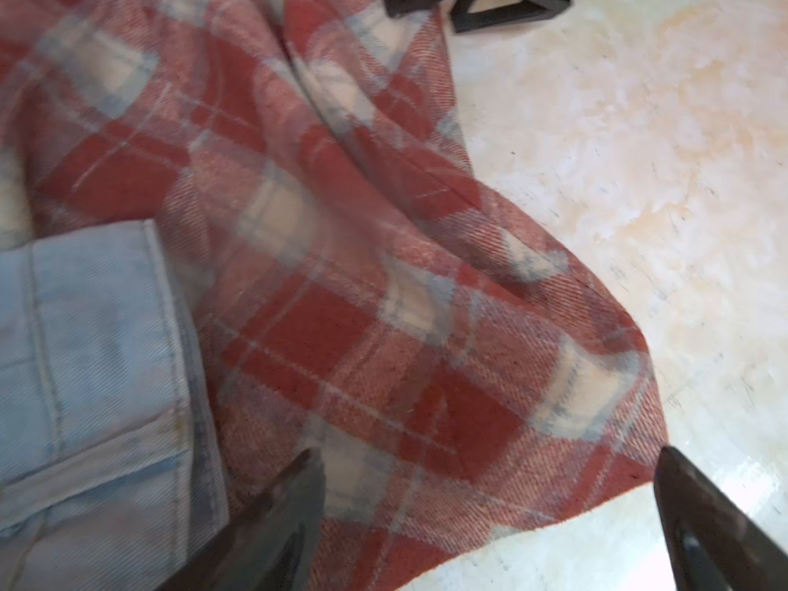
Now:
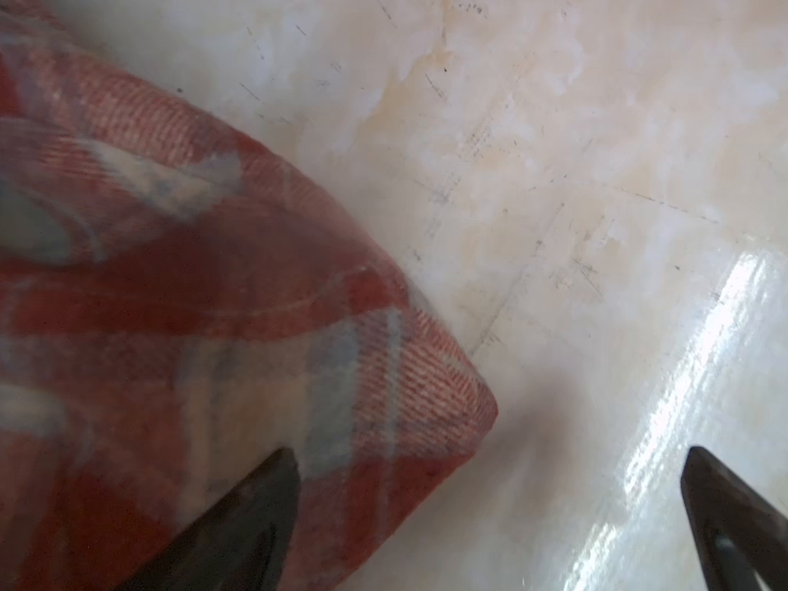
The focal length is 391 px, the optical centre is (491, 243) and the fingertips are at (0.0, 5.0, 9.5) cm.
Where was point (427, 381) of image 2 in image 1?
[654, 409]
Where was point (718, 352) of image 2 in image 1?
out of view
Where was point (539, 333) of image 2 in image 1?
[708, 414]
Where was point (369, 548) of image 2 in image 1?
[577, 510]
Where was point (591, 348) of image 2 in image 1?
[741, 441]
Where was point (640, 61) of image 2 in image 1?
out of view
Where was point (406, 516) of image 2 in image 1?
[607, 500]
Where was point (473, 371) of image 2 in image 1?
[664, 417]
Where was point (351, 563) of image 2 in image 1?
[560, 516]
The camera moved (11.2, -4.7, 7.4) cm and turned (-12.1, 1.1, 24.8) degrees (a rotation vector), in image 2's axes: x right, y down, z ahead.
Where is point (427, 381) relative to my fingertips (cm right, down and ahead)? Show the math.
Match in image 1: (654, 409)
Lens distortion: small
Without the rotation = (654, 409) rotated by (12.1, -1.1, -24.8) degrees = (673, 244)
Disparity in x = 673 - 427 = 246 px
Pixels from centre = 673 - 491 = 182 px
Depth = (focal length * move right - pixels from centre * move ahead) / disparity = (391 * 11.2 - 182 * 7.4) / 246 = (4379.2 - 1346.8) / 246 = 3032.4 / 246 = 12.3 cm
Right of the camera: about -2.0 cm
Down from the camera: about 4.1 cm
Offset = (right, down, depth) - fingertips = (-2.0, 4.1, 12.3) - (0.0, 5.0, 9.5) = (-2.0, -0.9, 2.8) cm
Between the fingers? no
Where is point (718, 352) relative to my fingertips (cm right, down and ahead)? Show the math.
Match in image 1: out of view, so can't triangulate
Depth by eye: about 14.6 cm
Right of the camera: about 8.5 cm
Down from the camera: about 3.8 cm
Offset = (right, down, depth) - fingertips = (8.5, 3.8, 14.6) - (0.0, 5.0, 9.5) = (8.5, -1.2, 5.1) cm
Between the fingers? no
